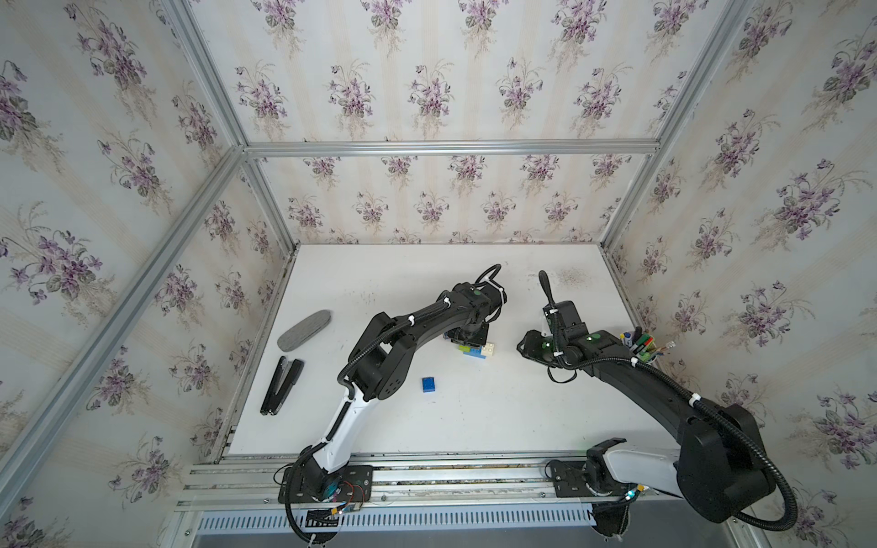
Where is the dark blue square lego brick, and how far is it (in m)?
(428, 382), 0.878 m
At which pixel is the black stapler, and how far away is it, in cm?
(288, 373), 88.1 cm
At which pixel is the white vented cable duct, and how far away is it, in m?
(260, 523), 0.697 m
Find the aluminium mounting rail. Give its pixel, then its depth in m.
(398, 474), 0.765 m
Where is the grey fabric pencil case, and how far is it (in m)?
(299, 333), 0.946 m
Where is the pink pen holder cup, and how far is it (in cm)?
(644, 347), 84.8 cm
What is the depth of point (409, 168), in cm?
104.6
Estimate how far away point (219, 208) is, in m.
0.877
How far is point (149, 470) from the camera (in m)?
0.660
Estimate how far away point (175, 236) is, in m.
0.695
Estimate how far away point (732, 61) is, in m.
0.758
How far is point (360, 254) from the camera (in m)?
1.227
